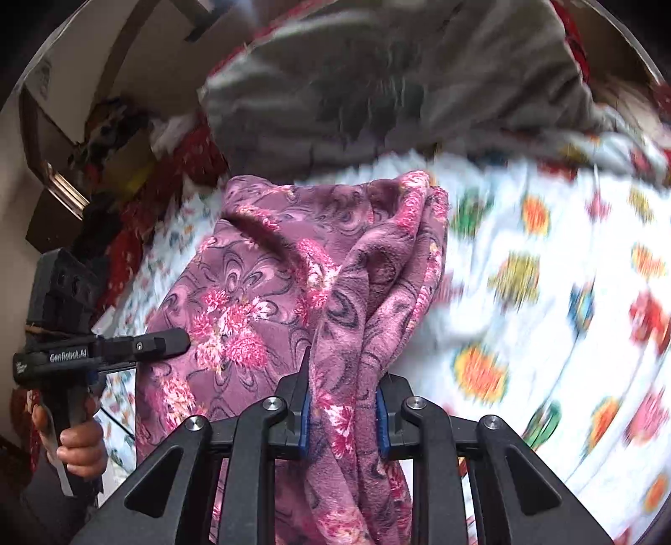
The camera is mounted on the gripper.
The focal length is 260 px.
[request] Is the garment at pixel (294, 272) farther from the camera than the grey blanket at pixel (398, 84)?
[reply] no
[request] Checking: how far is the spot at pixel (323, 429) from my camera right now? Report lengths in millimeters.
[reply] around 76mm
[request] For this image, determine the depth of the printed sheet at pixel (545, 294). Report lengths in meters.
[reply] around 0.146m
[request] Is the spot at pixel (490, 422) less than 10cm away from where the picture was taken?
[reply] yes
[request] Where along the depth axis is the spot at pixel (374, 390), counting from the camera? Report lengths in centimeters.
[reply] around 8.8cm
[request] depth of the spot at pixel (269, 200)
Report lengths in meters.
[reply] around 0.176m
